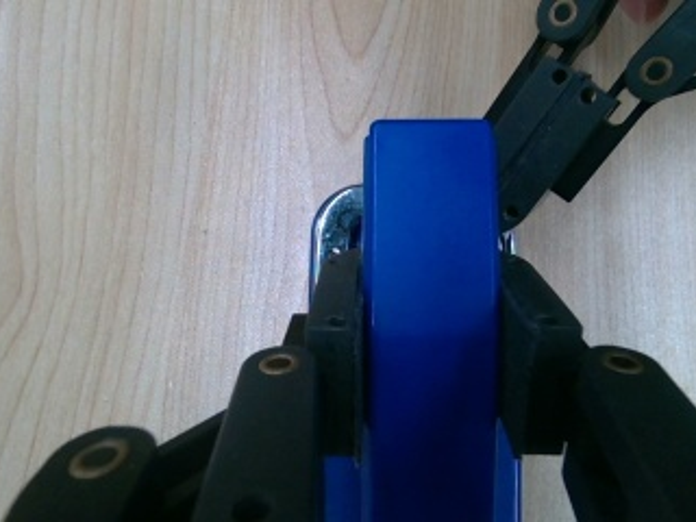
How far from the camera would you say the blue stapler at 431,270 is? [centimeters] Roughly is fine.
Around 7 centimeters
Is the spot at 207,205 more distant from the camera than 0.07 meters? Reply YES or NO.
YES
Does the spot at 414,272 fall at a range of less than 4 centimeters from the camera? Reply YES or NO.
NO
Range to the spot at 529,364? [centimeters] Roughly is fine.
Around 6 centimeters
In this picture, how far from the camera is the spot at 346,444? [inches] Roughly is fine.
Around 3 inches
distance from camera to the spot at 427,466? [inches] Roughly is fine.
Around 3 inches
